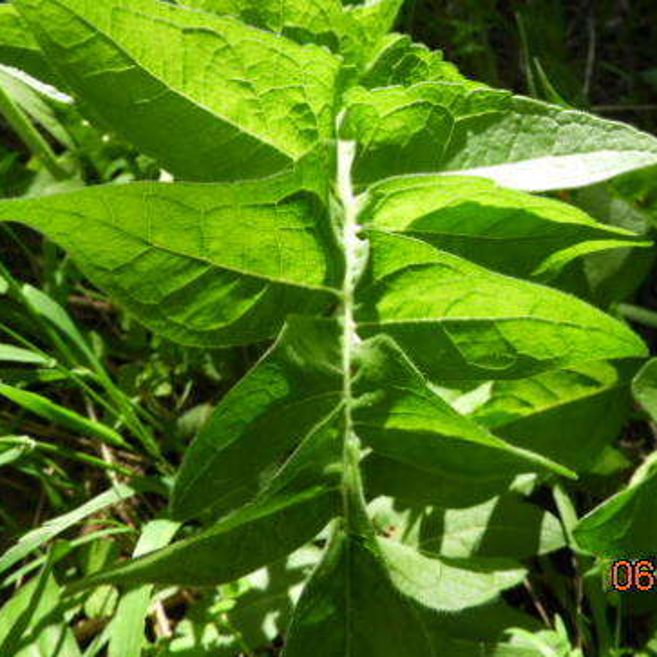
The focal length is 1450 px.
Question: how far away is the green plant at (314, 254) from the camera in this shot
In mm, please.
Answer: 399 millimeters

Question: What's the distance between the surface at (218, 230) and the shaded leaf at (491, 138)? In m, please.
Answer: 0.086 meters

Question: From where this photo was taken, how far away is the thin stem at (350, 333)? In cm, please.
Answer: 39.6 centimeters

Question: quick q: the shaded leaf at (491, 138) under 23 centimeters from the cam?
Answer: no

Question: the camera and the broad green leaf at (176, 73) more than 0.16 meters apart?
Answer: yes

